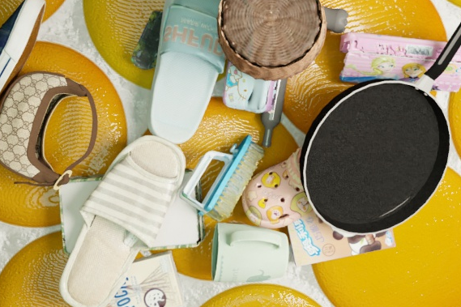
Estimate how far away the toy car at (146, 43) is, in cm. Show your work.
Opposite edges: (154, 10), (143, 69)
Actual size ~ 8.8 cm
Size in pixels = sqrt((154 - 143)**2 + (69 - 10)**2) = 60 px
Focal length ~ 740 px
Distance from the camera = focal length * actual size / size in pixels = 740 * 8.8 / 60 = 108.5 cm
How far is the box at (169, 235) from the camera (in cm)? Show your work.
Opposite edges: (60, 222), (202, 217)
Actual size ~ 20.9 cm
Size in pixels = sqrt((202 - 60)**2 + (222 - 217)**2) = 142 px
Distance from the camera = focal length * actual size / size in pixels = 740 * 20.9 / 142 = 108.9 cm
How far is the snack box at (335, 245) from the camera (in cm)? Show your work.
Opposite edges: (292, 252), (393, 231)
Actual size ~ 15.2 cm
Size in pixels = sqrt((393 - 292)**2 + (252 - 231)**2) = 103 px
Distance from the camera = focal length * actual size / size in pixels = 740 * 15.2 / 103 = 109.2 cm
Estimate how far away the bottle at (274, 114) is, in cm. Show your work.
Opposite edges: (279, 79), (264, 147)
Actual size ~ 10.2 cm
Size in pixels = sqrt((279 - 264)**2 + (147 - 79)**2) = 70 px
Distance from the camera = focal length * actual size / size in pixels = 740 * 10.2 / 70 = 107.8 cm
